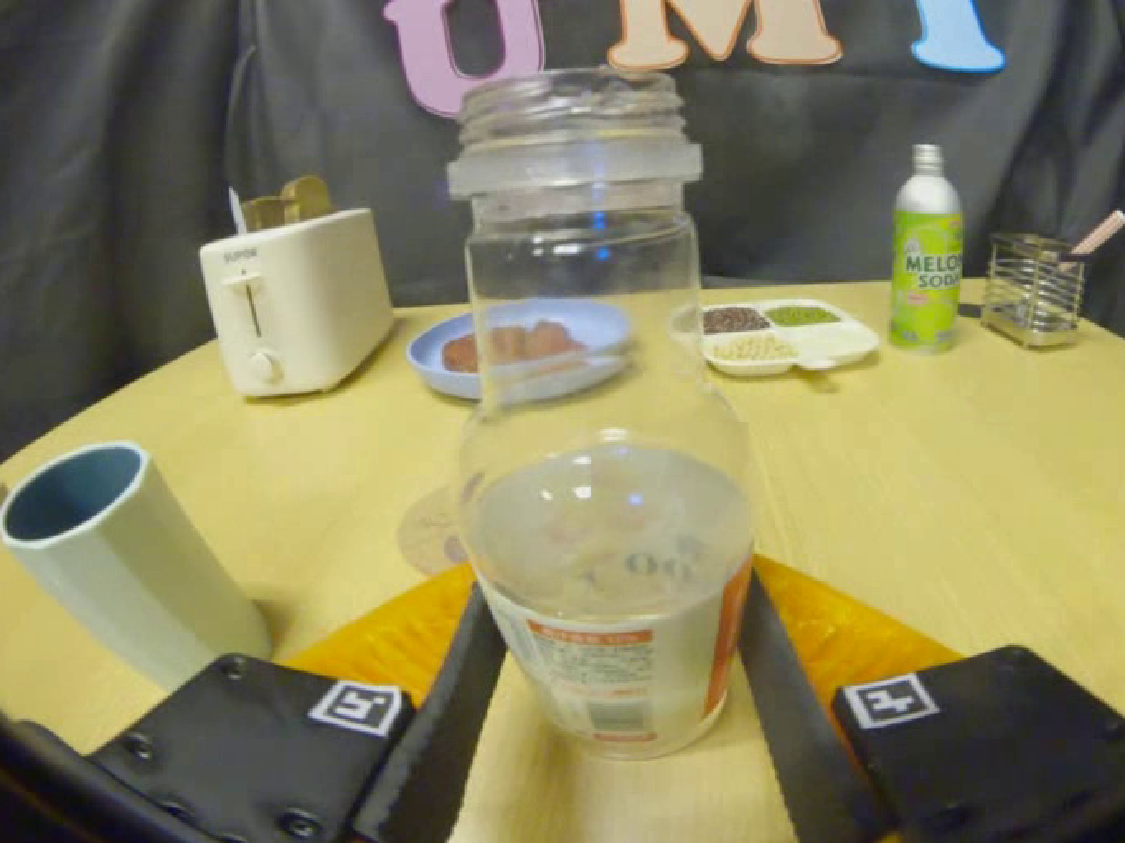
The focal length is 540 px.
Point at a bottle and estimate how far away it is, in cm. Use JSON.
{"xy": [606, 439], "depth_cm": 8.8}
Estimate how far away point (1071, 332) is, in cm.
39.2
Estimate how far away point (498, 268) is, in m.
0.081
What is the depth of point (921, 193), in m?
0.372
